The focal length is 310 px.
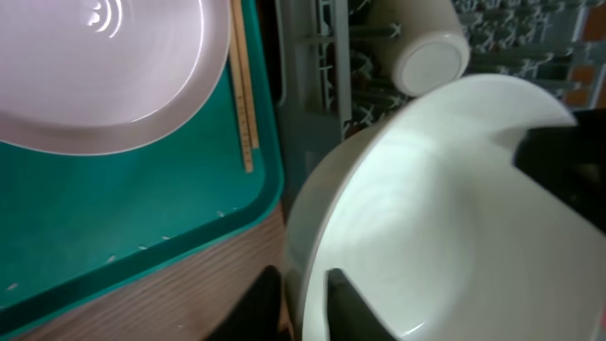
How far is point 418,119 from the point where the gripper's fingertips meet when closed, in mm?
69

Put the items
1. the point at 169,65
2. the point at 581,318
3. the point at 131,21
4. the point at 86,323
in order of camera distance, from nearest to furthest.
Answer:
the point at 581,318
the point at 131,21
the point at 169,65
the point at 86,323

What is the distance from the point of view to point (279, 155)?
0.963 feet

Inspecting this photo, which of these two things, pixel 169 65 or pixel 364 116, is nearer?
pixel 169 65

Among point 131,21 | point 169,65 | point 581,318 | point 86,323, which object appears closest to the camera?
point 581,318

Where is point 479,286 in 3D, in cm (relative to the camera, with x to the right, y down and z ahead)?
(8.2, 5.4, 14.2)

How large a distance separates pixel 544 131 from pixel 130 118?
244 millimetres

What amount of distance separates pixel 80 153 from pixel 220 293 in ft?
0.66

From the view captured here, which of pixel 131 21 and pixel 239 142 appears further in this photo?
pixel 239 142

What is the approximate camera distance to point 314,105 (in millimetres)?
241

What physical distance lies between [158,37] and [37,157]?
0.12 m

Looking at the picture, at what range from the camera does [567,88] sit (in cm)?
46.7

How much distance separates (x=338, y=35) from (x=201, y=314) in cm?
30.5

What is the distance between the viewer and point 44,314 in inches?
9.13

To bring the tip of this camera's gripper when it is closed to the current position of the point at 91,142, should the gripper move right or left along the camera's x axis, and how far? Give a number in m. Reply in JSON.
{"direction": "left", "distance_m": 0.145}

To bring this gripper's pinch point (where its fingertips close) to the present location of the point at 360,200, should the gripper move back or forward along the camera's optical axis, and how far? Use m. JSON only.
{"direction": "forward", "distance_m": 0.026}

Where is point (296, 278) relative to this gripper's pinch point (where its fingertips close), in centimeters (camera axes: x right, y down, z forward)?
(-0.1, -0.6, -1.6)

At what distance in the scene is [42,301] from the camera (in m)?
0.23

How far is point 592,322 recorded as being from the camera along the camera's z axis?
4.74 inches

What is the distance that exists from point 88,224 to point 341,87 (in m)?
0.22

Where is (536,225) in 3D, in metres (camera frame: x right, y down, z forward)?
(0.098, 0.023, 0.129)

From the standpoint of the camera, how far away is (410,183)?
13.0cm

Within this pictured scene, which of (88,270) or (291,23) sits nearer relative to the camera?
(291,23)

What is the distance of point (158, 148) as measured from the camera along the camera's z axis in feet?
0.81

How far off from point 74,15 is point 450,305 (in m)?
0.27

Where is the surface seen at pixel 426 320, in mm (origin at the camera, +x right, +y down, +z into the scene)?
(57, 70, 143)

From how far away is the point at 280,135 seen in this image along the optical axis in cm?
28.9
